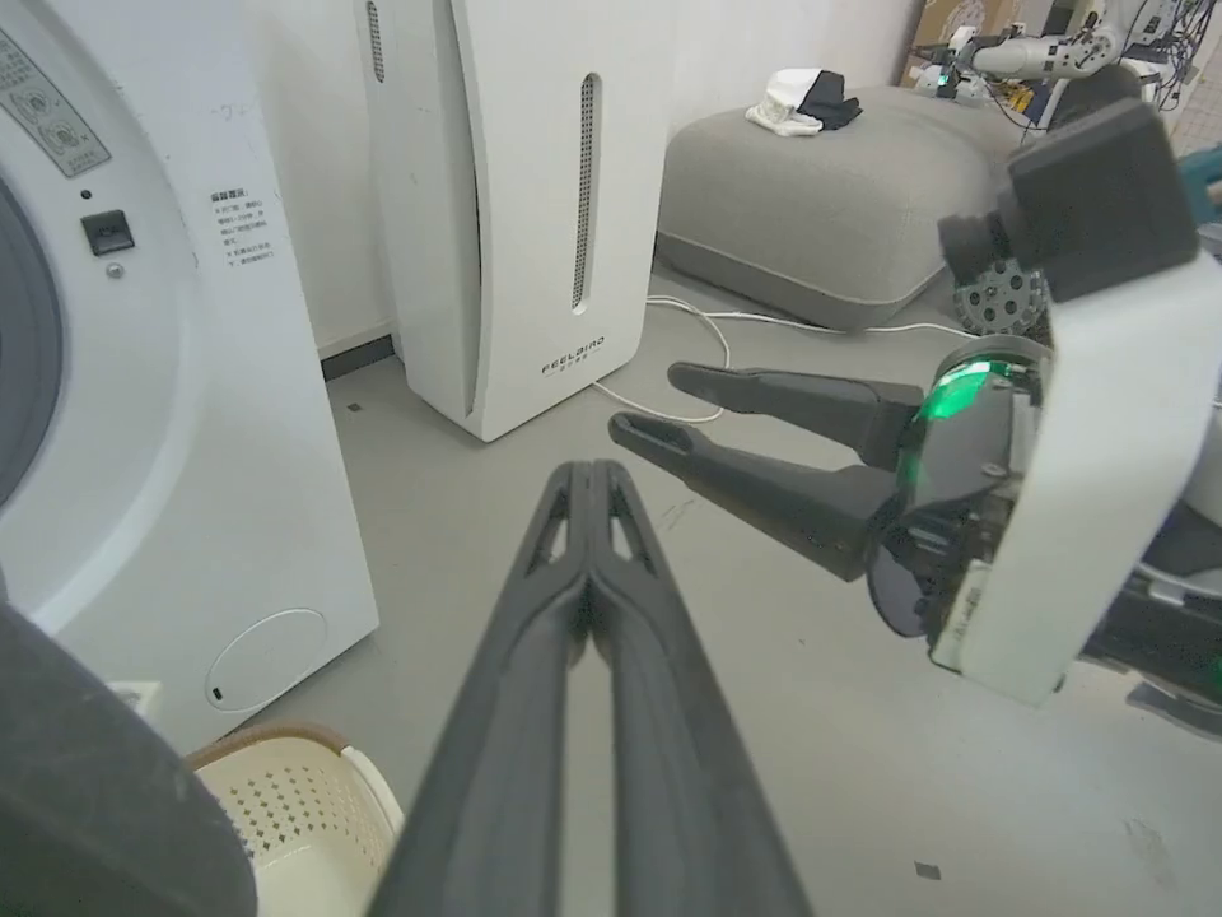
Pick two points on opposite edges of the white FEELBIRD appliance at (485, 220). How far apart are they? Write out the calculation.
Real size: about 39.4 cm
Edge pixels: (381, 220), (654, 220)
Size in pixels = 654 - 381 = 273 px
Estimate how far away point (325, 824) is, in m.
0.507
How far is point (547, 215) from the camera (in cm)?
78.3
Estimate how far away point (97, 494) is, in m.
0.405
